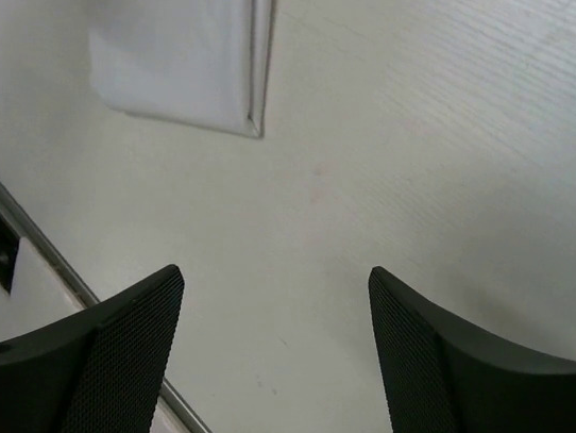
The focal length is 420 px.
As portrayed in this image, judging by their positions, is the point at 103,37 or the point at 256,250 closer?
the point at 256,250

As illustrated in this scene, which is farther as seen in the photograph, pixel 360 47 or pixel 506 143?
pixel 360 47

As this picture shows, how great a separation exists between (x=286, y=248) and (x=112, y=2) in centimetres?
29.8

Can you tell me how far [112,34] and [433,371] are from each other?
44.1 cm

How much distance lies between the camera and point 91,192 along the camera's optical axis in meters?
0.481

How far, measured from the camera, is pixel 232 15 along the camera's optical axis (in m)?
0.331

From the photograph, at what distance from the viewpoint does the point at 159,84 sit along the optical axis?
0.383 m

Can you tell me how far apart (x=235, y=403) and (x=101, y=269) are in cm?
22.9

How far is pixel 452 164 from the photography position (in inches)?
10.35

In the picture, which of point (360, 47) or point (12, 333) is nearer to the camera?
point (360, 47)

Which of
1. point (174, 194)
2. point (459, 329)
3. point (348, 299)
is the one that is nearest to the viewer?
point (459, 329)

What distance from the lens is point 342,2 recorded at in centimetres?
28.7

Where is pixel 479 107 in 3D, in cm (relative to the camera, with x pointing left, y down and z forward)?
(-11.6, -6.5, 25.0)

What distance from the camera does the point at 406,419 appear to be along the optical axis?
10.1 centimetres

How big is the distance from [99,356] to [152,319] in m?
0.032

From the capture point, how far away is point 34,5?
486 millimetres

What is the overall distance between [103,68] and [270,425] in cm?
38.8

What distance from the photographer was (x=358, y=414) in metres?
0.329

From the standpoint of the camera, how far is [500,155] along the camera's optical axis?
0.248 m

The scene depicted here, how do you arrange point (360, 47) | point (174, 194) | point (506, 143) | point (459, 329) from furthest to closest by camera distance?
point (174, 194) → point (360, 47) → point (506, 143) → point (459, 329)

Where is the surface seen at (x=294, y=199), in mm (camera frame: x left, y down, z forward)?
(-6, -13, 332)

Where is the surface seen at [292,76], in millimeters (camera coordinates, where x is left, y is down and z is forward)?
(-4, -105, 316)

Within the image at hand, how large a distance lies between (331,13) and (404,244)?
16.9 cm
